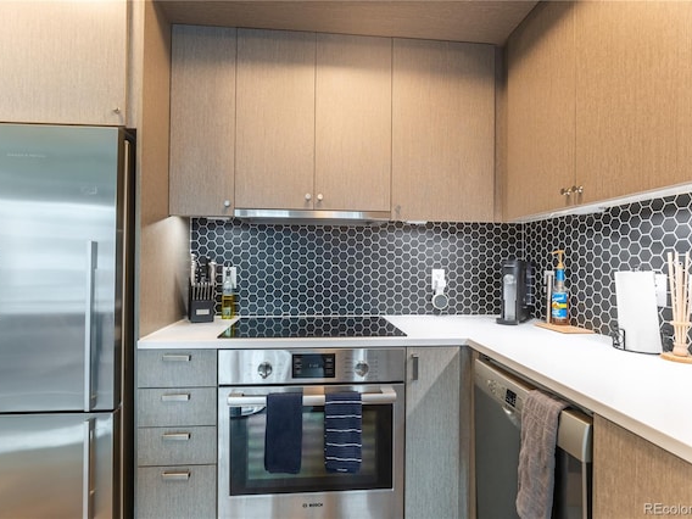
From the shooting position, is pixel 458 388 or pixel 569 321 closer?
pixel 458 388

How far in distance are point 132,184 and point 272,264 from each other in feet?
2.80

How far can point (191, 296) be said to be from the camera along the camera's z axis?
1.85 m

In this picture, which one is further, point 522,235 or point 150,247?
point 522,235

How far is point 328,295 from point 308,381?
0.70m

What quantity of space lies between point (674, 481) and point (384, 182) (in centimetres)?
149

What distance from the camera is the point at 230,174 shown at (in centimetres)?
178

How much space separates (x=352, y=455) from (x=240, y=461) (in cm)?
45

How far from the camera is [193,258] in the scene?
1989 millimetres

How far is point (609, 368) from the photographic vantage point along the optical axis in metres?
1.15

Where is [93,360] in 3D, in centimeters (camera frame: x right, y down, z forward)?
(-93, 37, 130)

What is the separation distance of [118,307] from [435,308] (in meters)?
1.63

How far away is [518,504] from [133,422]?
4.61ft

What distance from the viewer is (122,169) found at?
136cm

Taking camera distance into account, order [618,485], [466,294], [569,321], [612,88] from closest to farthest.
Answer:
[618,485]
[612,88]
[569,321]
[466,294]

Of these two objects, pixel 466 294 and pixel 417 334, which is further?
pixel 466 294

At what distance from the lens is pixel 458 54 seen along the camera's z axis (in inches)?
76.0

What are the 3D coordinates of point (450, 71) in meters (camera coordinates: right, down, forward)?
(0.54, -0.98, 1.92)

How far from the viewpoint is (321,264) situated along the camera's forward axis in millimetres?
2135

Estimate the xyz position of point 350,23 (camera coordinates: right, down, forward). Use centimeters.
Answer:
(2, -114, 177)

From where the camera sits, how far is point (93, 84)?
1.40m

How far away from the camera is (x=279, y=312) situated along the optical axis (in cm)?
208

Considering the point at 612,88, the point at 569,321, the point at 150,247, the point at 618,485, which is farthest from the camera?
the point at 569,321
